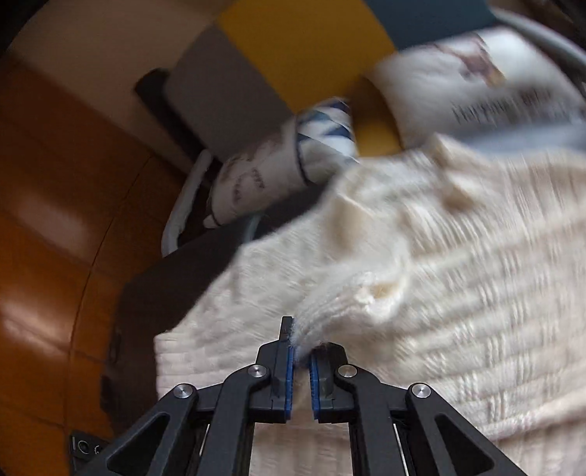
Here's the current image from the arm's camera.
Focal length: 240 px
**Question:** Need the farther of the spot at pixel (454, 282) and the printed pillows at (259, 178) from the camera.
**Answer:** The printed pillows at (259, 178)

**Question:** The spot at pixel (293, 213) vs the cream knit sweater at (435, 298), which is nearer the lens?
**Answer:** The cream knit sweater at (435, 298)

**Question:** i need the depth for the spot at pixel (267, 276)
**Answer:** 22.7 centimetres

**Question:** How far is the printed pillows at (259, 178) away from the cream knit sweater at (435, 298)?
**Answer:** 52.6 centimetres

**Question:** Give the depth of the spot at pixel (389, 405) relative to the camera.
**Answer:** 5.7 centimetres

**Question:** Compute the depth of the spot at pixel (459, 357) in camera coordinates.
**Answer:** 9.6 centimetres

